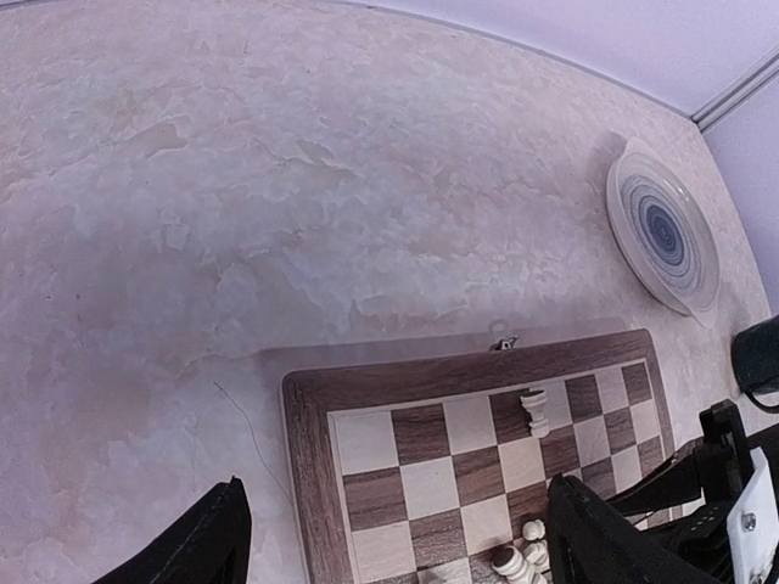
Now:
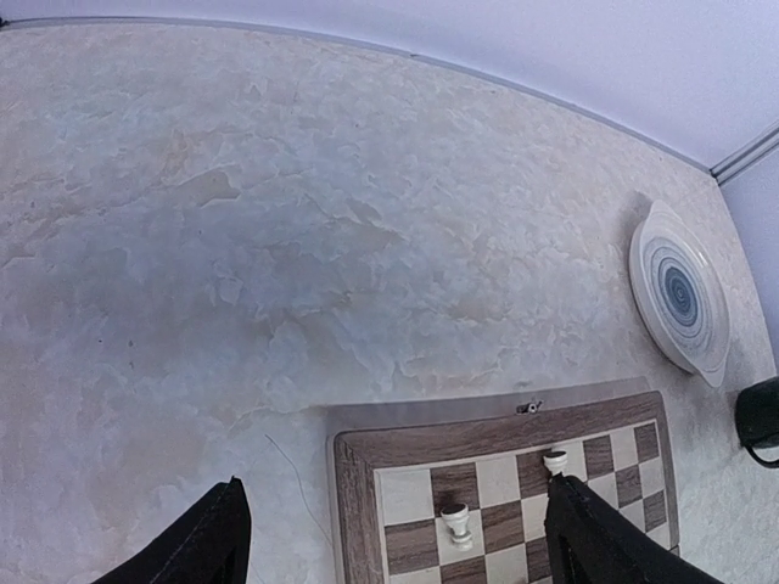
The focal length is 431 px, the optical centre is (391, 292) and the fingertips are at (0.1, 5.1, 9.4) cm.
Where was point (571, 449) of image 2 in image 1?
[552, 389]
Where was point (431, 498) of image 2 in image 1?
[394, 443]
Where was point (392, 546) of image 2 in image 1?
[352, 498]
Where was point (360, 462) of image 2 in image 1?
[312, 405]
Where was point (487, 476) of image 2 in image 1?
[457, 418]
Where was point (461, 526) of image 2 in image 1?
[431, 475]
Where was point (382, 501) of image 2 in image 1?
[338, 448]
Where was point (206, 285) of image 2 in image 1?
[152, 233]
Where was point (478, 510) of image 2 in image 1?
[449, 457]
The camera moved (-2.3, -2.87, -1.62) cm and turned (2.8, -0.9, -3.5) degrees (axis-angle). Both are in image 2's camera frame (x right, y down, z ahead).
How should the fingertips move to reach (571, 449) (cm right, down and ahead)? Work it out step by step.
Match in image 1: (552, 389)
Lens distortion: too large to triangulate
Estimated depth ≈ 27.0 cm
Right of the camera ≈ 12.6 cm
Down from the camera ≈ 11.0 cm
Offset = (right, down, depth) − fingertips = (12.6, 11.0, 27.0) − (0.1, 5.1, 9.4) = (12.5, 5.9, 17.6) cm
Between the fingers? no
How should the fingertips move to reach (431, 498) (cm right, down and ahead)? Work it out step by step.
Match in image 1: (394, 443)
Lens distortion: too large to triangulate
Estimated depth ≈ 22.6 cm
Right of the camera ≈ 2.3 cm
Down from the camera ≈ 11.7 cm
Offset = (right, down, depth) − fingertips = (2.3, 11.7, 22.6) − (0.1, 5.1, 9.4) = (2.2, 6.6, 13.2) cm
Between the fingers? no
